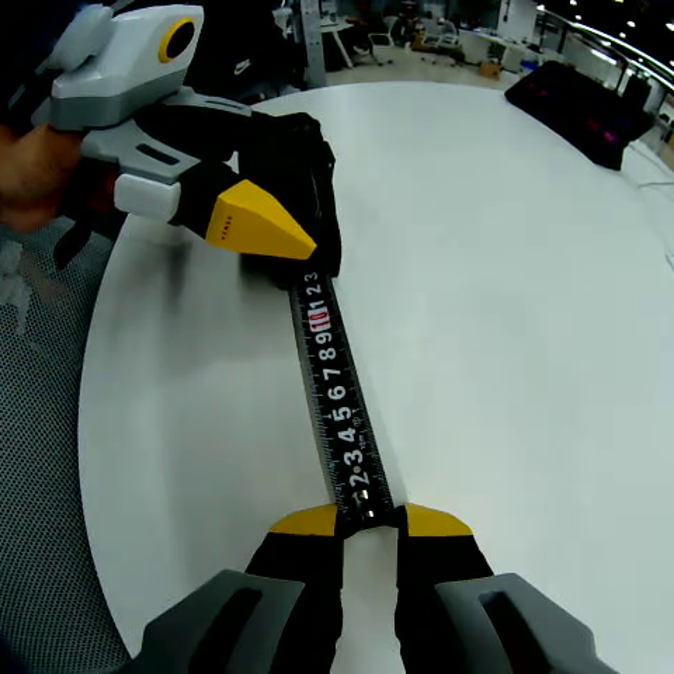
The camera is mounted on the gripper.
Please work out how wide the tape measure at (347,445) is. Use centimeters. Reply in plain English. The span of the tape measure at (347,445) from edge to edge is 2.2 centimeters.
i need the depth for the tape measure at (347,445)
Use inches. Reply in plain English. In this image, the depth of the tape measure at (347,445) is roughly 4.4 inches.
